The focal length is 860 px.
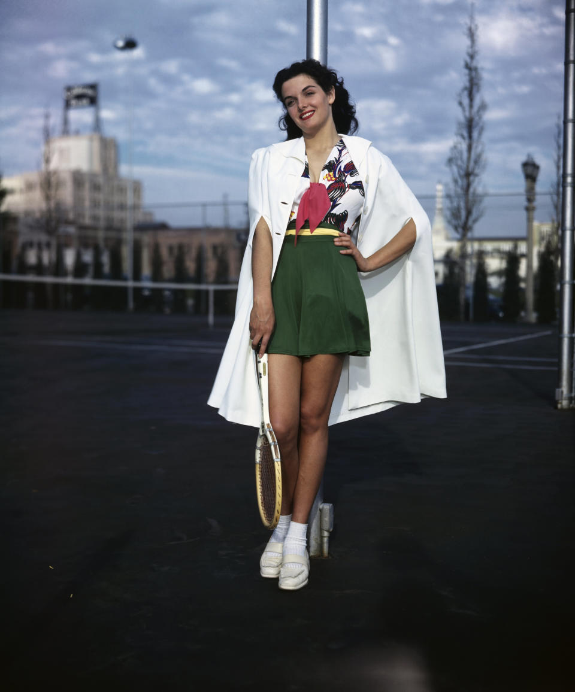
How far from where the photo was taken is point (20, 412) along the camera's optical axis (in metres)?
6.53

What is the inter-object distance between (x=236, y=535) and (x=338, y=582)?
631mm

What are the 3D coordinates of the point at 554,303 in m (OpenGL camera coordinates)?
(6.92, 1.11, -22.33)

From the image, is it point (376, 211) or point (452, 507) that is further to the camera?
point (452, 507)

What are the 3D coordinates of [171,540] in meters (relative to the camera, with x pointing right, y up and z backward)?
(-0.44, -0.73, -3.24)

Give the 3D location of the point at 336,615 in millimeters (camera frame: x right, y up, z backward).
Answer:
(141, -780, -2490)

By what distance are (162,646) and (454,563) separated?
1168 mm

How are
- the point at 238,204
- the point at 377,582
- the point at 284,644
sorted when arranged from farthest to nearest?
the point at 238,204, the point at 377,582, the point at 284,644

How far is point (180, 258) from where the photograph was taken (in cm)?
2747

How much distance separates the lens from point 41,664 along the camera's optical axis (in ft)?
7.08

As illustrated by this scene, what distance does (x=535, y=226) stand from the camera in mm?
22844

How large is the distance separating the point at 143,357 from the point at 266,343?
8.83m

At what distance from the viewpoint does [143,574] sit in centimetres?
285

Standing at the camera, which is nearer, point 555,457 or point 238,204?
point 555,457

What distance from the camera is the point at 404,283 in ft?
9.84

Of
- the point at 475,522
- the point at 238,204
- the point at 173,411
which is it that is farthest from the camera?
the point at 238,204

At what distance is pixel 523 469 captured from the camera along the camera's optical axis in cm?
457

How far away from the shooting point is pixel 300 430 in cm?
295

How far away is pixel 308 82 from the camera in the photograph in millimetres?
2844

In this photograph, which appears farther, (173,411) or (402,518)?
(173,411)

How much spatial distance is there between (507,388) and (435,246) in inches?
614

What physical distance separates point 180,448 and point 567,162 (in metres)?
3.65

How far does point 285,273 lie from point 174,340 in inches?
473
